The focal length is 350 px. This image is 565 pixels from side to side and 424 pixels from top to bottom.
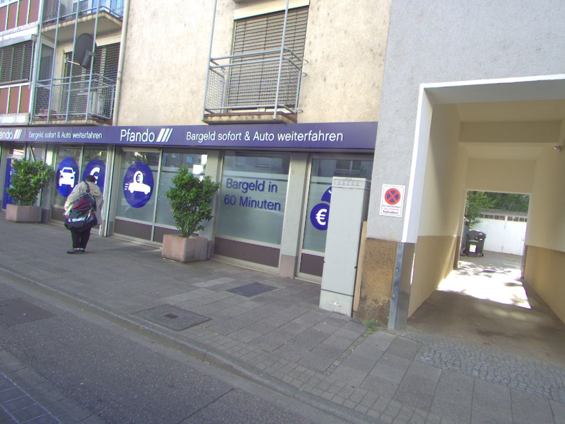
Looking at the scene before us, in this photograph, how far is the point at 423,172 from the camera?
462 centimetres

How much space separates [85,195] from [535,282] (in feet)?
38.5

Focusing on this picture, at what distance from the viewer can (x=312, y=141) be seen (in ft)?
20.5

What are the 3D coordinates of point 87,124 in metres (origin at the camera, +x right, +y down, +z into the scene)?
(-5.21, -2.25, 9.68)

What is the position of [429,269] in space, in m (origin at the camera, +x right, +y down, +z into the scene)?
(2.84, 1.05, 6.55)

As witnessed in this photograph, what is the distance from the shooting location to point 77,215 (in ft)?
23.5

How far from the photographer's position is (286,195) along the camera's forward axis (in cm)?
709

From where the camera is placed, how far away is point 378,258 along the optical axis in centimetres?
456

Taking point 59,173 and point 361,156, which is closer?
point 361,156

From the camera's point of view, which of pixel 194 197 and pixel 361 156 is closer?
pixel 361 156

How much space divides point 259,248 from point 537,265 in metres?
8.24

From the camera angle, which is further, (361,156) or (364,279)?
(361,156)

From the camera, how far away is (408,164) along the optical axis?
176 inches

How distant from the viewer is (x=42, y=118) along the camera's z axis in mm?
11030

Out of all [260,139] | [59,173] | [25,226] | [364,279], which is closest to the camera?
[364,279]

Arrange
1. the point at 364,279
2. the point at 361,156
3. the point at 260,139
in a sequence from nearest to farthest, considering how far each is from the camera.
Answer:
the point at 364,279
the point at 361,156
the point at 260,139

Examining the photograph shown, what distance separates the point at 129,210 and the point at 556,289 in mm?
10423

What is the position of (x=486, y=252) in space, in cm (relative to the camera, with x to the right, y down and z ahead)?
(1403, 270, 2324)

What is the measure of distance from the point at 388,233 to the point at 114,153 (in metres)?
8.19

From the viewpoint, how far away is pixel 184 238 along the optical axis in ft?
25.8

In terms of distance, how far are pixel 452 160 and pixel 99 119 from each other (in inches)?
372

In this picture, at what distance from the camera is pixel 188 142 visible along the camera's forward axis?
7859 mm

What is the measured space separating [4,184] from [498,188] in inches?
719
